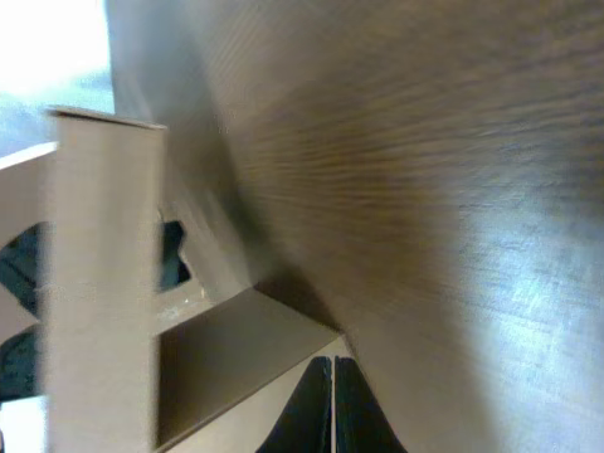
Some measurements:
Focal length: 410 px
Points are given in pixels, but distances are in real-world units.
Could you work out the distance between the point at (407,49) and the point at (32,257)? 0.458 m
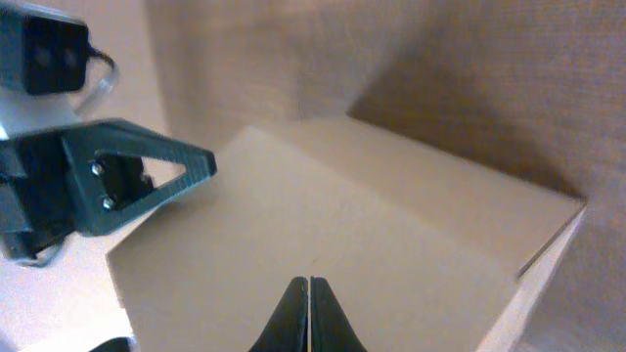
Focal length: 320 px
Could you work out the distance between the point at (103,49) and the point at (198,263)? 0.744 m
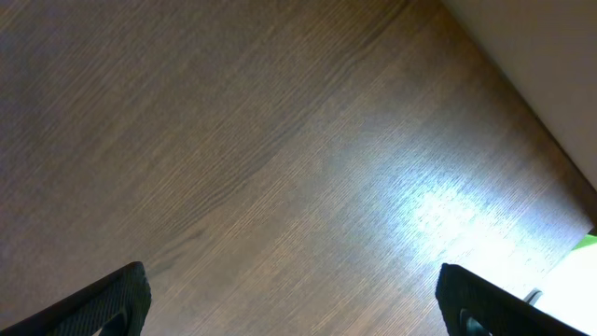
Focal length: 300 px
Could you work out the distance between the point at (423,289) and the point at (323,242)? 0.149 m
